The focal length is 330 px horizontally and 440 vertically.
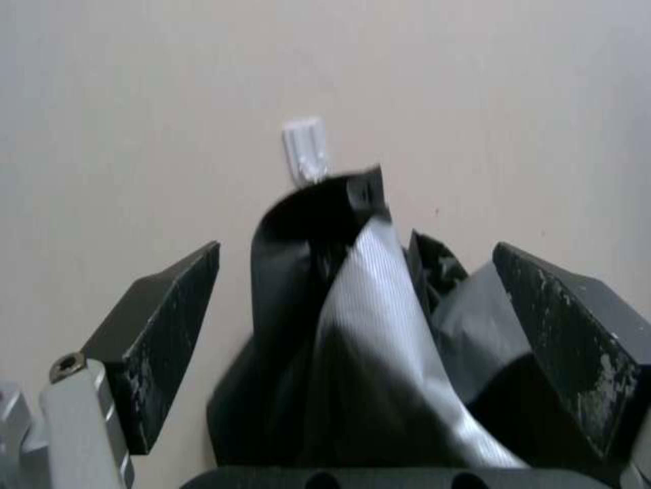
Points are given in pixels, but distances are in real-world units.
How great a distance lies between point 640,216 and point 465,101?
0.549m

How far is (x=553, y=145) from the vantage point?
555mm

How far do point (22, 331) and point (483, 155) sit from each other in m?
0.516

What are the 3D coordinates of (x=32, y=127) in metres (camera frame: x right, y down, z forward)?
(-0.212, -0.064, 0.235)

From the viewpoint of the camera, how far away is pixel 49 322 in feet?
0.764

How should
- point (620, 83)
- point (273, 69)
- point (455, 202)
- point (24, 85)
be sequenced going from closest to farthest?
1. point (24, 85)
2. point (273, 69)
3. point (455, 202)
4. point (620, 83)

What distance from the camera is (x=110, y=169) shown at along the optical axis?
0.255 m

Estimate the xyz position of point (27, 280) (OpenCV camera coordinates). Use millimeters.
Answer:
(-210, 18, 229)

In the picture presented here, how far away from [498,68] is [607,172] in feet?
1.133

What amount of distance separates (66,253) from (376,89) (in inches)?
12.53

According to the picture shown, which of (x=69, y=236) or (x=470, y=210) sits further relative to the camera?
(x=470, y=210)

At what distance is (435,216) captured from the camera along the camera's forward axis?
1.362ft

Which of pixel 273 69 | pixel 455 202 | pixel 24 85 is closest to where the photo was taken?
pixel 24 85

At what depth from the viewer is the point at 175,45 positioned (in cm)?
28.2

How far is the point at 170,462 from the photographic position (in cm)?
26.1

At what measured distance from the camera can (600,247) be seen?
0.608 metres

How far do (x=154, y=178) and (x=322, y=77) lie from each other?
18.2cm

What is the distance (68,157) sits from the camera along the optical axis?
243 millimetres

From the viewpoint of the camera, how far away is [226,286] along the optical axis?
28.9 cm

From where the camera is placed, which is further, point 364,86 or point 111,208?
point 364,86

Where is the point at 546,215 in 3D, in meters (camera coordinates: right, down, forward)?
(0.358, -0.037, 0.531)

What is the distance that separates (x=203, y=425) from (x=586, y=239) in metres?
0.664

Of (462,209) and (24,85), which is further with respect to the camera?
(462,209)
